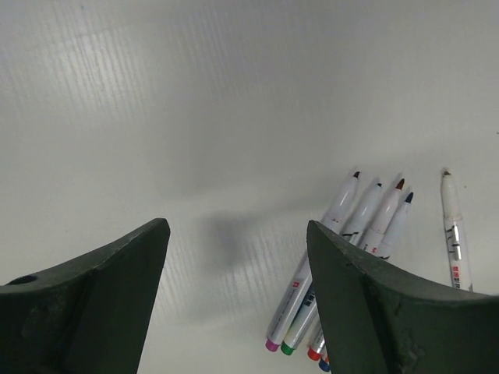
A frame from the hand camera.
Which side of the pen located at <453, 218> needs a block so the green cap located at <286, 350> can't slide sideways into it, right or left, from the camera's view?
left
If paper is unrolled rightward across the image from beyond both, which of the pen located at <453, 218> or the green cap located at <286, 350> vanishes under it second?
the pen
